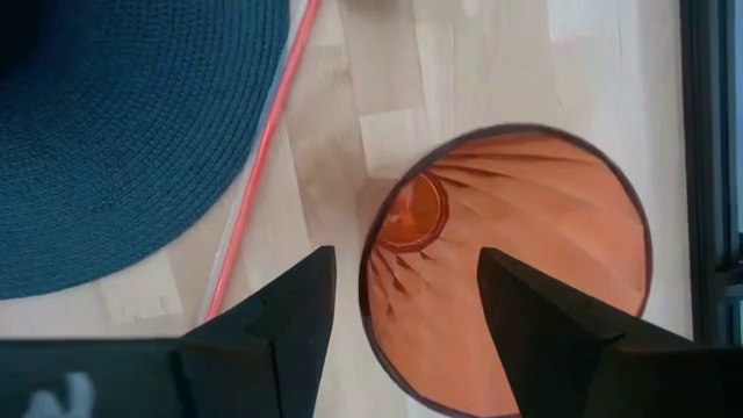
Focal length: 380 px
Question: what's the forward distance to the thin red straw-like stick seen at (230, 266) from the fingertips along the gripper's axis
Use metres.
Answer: Roughly 0.129 metres

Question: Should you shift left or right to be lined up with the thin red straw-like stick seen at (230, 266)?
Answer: Left

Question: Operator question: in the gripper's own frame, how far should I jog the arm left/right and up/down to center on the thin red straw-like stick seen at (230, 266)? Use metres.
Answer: 0.107 metres to the left / 0.074 metres down

